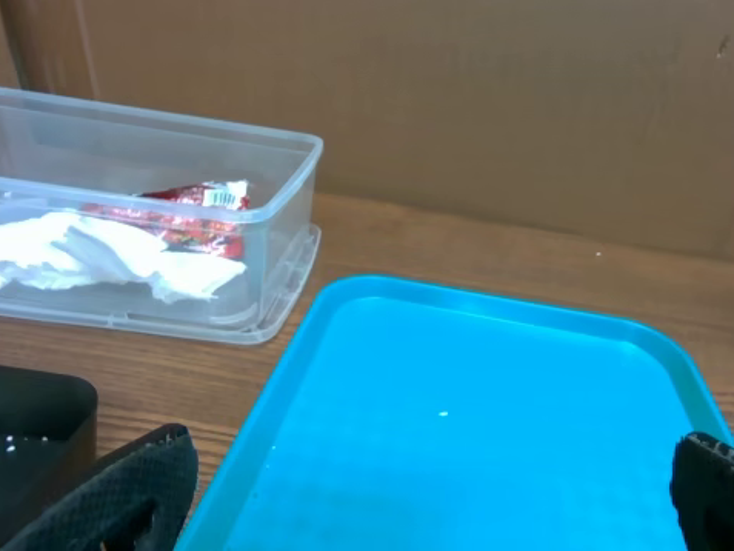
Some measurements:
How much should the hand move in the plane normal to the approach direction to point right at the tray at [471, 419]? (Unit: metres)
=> right by 0.022 m and down by 0.156 m
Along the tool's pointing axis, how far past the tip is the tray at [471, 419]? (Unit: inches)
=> 7.1 in
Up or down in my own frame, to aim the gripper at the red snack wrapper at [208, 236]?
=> down
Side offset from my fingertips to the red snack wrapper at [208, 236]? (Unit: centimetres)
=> left by 14.7 cm
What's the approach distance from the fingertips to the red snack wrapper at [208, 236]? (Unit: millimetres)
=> 228 mm
